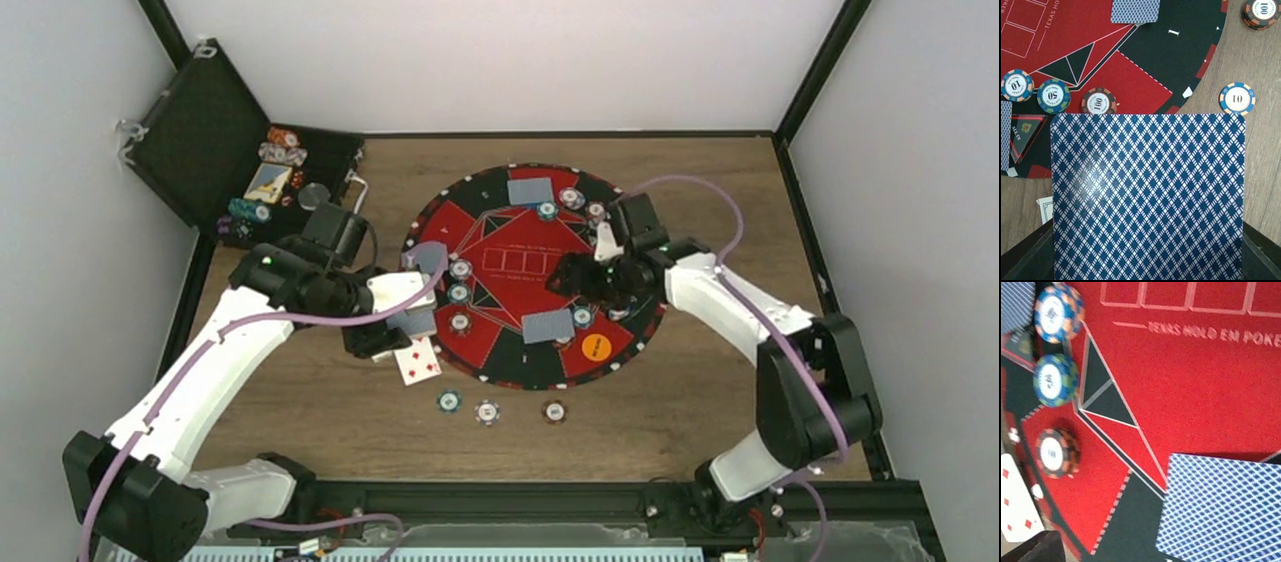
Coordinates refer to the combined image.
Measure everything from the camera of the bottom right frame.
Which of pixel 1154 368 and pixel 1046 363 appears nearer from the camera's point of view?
pixel 1154 368

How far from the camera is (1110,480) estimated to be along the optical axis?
244 mm

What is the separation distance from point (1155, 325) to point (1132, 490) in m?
0.114

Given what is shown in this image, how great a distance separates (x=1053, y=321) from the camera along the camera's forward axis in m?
0.252

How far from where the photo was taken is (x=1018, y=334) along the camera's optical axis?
0.959ft

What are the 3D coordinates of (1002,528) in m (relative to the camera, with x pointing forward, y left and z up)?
(0.337, 0.141, -0.109)

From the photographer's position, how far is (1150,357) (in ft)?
0.701

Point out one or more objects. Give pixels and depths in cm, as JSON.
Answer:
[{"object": "face-down card", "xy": [1230, 520], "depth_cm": 16.8}]

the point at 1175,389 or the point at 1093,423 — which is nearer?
the point at 1175,389

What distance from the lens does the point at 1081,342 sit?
254 mm

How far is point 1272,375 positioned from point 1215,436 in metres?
0.048

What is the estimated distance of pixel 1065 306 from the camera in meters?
0.243

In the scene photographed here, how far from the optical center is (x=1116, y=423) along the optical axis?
9.33 inches

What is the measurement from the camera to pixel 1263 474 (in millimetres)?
160

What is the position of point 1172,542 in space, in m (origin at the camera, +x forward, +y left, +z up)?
(0.193, -0.019, -0.073)

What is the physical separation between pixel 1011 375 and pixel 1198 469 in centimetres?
21.4

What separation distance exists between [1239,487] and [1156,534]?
79mm

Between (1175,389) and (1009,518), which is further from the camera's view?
(1009,518)
